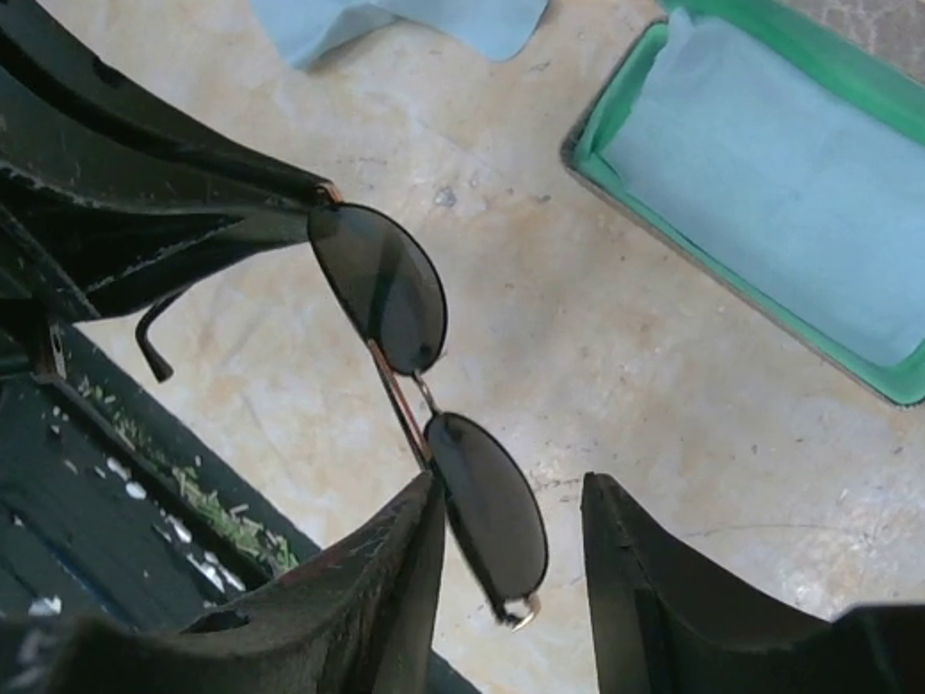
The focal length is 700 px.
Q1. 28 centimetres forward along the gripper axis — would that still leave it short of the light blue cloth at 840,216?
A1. no

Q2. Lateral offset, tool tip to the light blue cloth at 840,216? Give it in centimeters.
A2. 11.4 centimetres right

